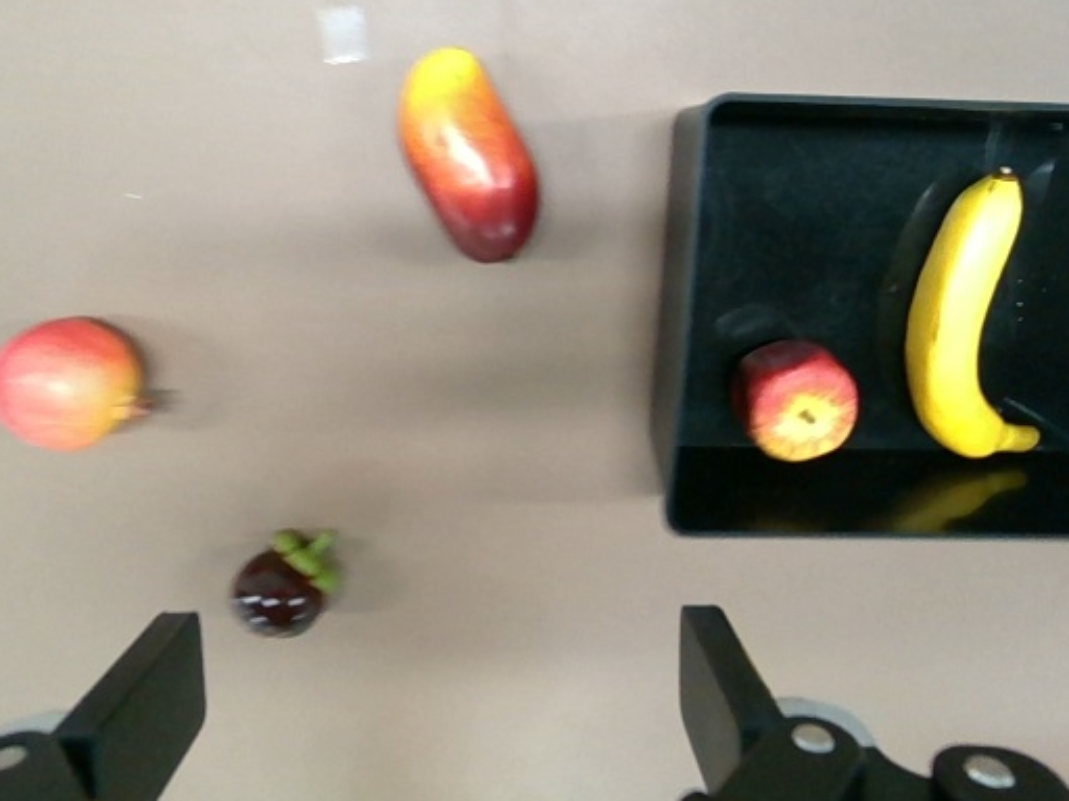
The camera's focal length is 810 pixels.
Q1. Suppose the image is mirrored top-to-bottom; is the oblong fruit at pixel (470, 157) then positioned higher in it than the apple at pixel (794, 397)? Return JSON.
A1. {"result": "no"}

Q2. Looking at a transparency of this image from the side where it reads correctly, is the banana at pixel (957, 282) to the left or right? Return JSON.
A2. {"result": "right"}

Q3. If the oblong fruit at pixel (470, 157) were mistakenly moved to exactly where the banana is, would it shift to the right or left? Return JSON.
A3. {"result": "right"}

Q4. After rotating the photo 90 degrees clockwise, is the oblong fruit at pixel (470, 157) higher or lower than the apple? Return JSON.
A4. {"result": "higher"}

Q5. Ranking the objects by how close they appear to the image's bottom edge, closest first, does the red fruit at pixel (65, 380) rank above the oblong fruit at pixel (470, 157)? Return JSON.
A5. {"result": "yes"}

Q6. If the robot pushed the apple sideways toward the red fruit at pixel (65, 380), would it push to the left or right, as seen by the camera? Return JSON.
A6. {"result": "left"}

